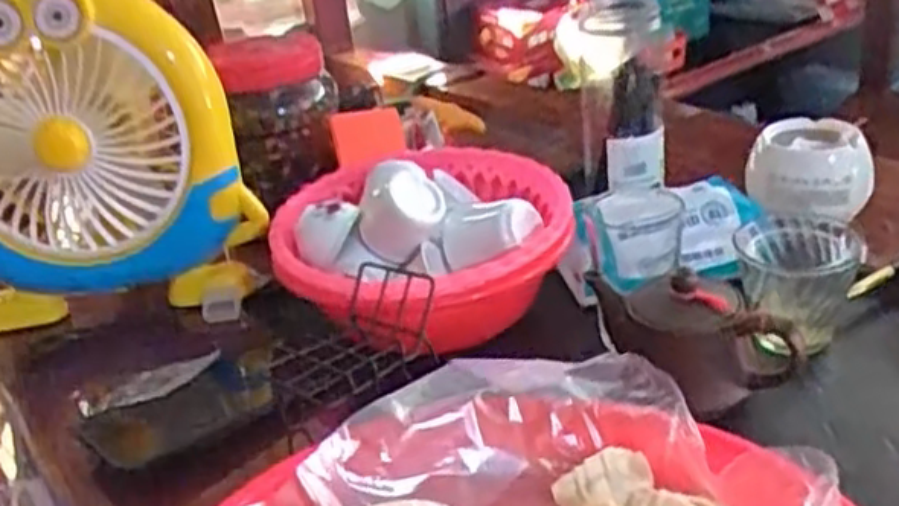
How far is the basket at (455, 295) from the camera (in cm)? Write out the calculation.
Opposite edges: (267, 238), (572, 238)
True size ≈ 23.8 cm
Size in the image = 572 - 267 = 305 px
Focal length ≈ 950 px
Distance from the camera = focal length * true size / size in the image = 950 * 23.8 / 305 = 74.1 cm
